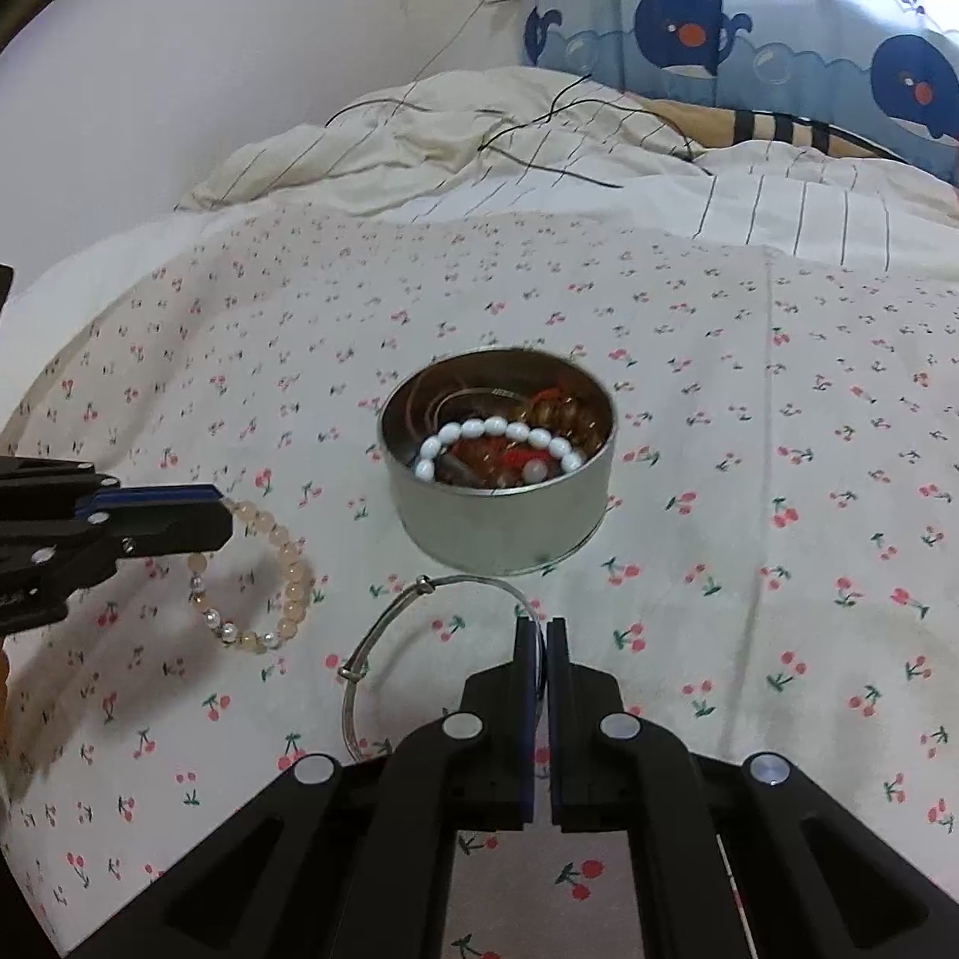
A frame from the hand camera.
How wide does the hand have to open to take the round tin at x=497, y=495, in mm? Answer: roughly 84 mm
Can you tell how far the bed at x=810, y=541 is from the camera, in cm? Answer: roughly 17.2 cm
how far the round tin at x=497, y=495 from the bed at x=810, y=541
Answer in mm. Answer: roughly 126 mm
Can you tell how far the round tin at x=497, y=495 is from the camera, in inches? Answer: roughly 6.3 in
